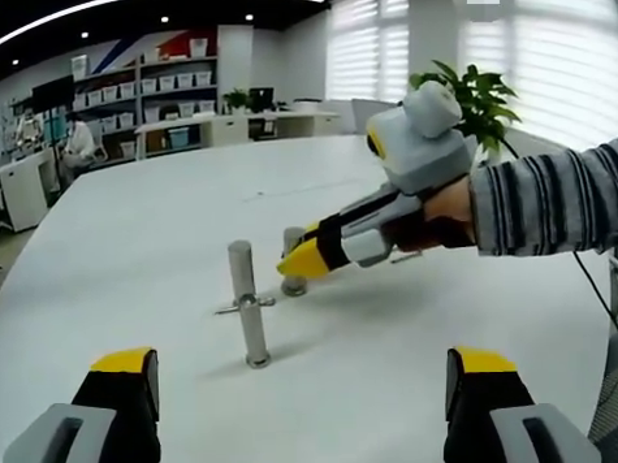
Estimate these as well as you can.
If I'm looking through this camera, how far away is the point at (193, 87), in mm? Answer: roughly 4008 millimetres
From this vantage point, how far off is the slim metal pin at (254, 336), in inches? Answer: roughly 6.7 inches
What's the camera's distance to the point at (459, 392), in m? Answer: roughly 0.075 metres
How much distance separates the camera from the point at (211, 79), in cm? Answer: roughly 413.4 centimetres
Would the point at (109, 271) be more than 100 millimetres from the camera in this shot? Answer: yes
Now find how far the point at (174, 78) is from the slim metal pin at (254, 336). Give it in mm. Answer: roughly 5037 millimetres
